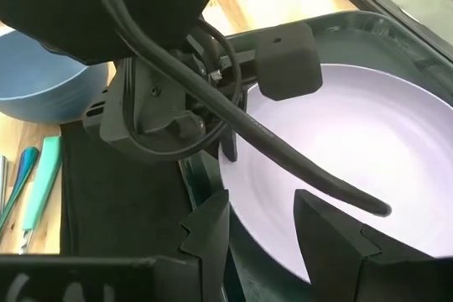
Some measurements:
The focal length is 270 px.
The plate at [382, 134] within 12 cm of the fingers' ends?

No.

Distance the end effector must still advance to come level with the bowl at [30, 82]? [cm] Roughly is fine. Use a full sentence.

For the fingertips to be even with the bowl at [30, 82], the arm must advance 27 cm.

vertical distance from gripper axis to the bowl at [30, 82] (end-effector frame)? [cm] Roughly is fine. Use a full sentence.

To line the gripper up with the bowl at [30, 82] in its own frame, it must move 2 cm up.

what sideways move puts the gripper in line with the bowl at [30, 82]? [cm] Roughly is fine. Use a full sentence.

Centering the tool tip on the bowl at [30, 82] calls for a sideways translation of 28 cm left.

